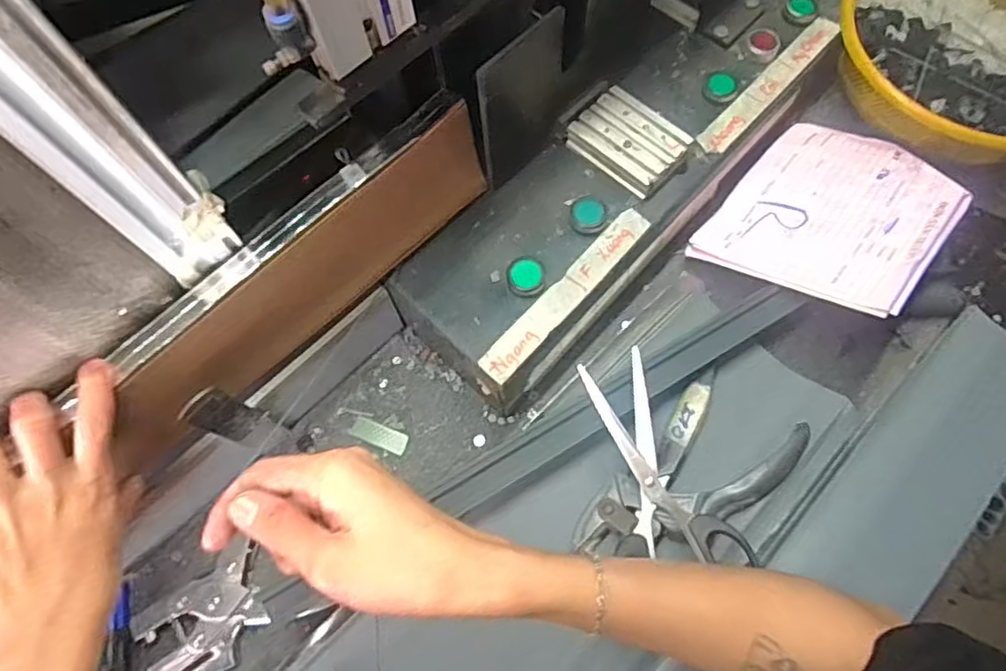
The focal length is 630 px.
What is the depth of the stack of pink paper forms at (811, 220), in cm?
52.8
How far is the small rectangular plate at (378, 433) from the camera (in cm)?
49.0
